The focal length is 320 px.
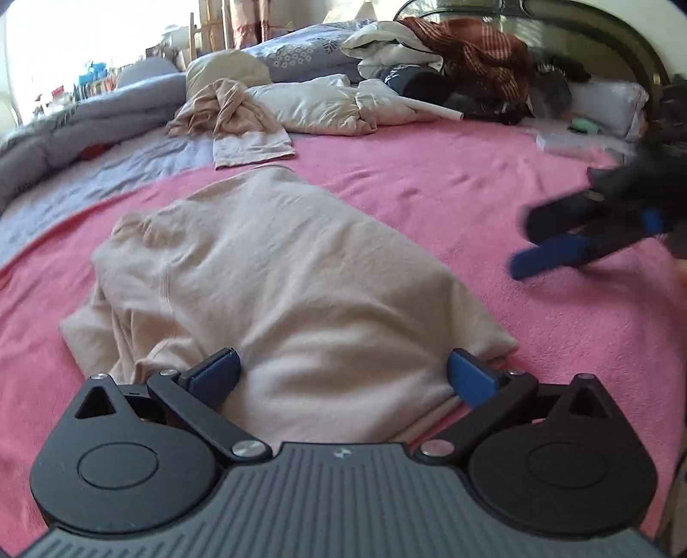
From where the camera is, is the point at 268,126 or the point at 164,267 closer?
the point at 164,267

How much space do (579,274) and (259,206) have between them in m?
0.240

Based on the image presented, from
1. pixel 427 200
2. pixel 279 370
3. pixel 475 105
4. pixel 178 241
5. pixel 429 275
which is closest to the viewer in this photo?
pixel 279 370

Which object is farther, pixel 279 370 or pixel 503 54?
pixel 503 54

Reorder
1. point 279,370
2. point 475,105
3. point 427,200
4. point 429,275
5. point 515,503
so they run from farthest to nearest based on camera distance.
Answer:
point 475,105, point 427,200, point 429,275, point 279,370, point 515,503

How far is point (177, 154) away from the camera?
474 millimetres

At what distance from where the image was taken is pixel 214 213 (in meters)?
0.227

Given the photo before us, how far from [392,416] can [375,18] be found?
2054 mm

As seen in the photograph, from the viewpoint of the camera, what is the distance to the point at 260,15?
154.5 centimetres

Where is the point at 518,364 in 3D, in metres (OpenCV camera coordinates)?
(0.086, 0.042, 0.138)

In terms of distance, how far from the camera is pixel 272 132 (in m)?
0.502

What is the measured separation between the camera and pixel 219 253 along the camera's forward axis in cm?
18.8

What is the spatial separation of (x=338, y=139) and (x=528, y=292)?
38.6cm

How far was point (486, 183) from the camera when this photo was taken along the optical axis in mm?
317

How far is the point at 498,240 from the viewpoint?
23.0 cm

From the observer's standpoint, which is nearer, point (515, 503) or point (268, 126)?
point (515, 503)

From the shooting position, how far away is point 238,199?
0.241 meters

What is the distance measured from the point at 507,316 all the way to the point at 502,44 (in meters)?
0.854

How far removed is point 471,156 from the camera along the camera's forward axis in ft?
1.271

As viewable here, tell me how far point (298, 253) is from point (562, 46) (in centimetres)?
129.2

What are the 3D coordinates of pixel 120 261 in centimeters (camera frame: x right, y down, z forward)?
(-15.2, -1.2, 18.0)

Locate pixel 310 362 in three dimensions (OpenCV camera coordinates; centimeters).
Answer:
(-1.4, 3.4, 13.0)

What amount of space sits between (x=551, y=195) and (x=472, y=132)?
0.261 metres
